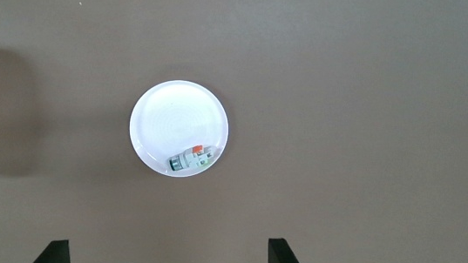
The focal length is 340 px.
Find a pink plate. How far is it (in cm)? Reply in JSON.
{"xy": [172, 118], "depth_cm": 64.1}
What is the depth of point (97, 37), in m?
0.623
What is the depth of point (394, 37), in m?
0.602
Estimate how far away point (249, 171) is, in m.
0.660
